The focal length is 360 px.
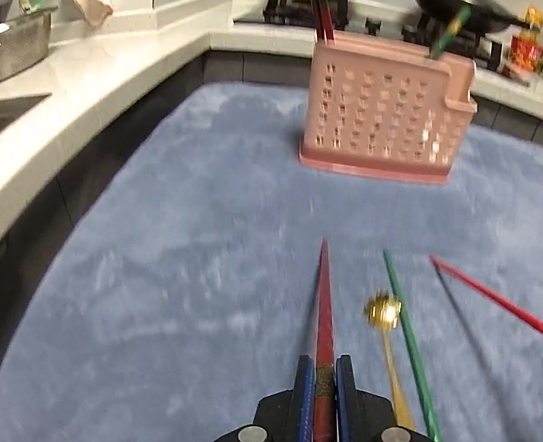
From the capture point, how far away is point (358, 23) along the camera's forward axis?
91.2cm

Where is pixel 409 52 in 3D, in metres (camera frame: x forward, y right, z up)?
(0.361, 0.147, 0.197)

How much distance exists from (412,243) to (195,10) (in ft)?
3.004

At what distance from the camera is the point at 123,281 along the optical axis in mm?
282

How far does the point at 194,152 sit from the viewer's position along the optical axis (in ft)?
1.387

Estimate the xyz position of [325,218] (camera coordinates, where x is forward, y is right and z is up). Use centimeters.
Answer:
(34.5, 5.1, 0.3)

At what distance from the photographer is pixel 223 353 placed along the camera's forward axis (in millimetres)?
238

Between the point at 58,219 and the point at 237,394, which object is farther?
the point at 58,219

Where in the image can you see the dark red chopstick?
[324,313]

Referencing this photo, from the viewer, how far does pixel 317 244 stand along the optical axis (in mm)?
319

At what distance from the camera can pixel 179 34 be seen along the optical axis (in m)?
0.686

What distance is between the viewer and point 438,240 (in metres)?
0.330

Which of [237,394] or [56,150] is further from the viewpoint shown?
[56,150]

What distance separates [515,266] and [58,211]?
51.5 centimetres

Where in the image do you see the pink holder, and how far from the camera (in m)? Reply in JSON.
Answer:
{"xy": [386, 121], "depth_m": 0.359}

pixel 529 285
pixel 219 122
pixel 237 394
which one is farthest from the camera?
pixel 219 122

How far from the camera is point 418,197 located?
38.1 cm

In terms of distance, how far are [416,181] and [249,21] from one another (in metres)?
0.631

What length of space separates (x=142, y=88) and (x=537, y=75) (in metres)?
1.170
